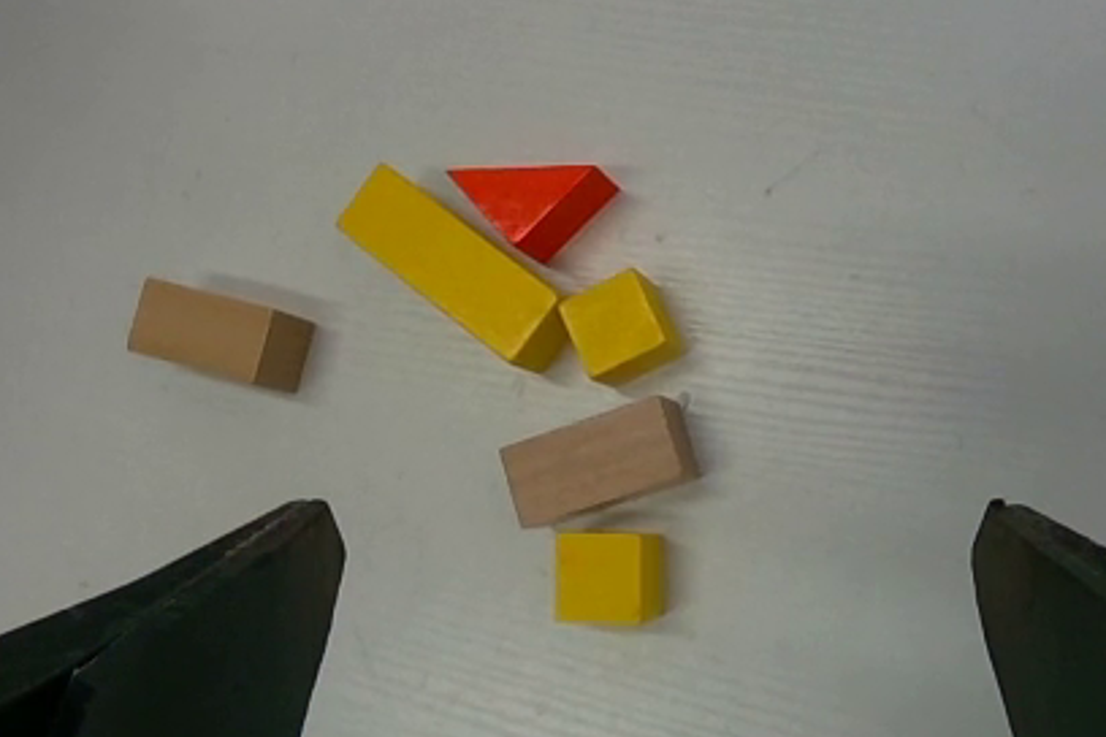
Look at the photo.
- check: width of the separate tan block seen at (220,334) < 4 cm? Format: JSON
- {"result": true}
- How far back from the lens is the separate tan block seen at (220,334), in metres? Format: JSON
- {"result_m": 0.333}
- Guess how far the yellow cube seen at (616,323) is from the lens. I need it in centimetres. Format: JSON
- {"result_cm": 30.1}
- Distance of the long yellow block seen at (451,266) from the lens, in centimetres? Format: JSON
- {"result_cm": 31.6}
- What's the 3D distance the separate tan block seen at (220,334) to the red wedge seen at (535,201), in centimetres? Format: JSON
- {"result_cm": 11.0}
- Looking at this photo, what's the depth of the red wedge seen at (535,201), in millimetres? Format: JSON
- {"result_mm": 311}
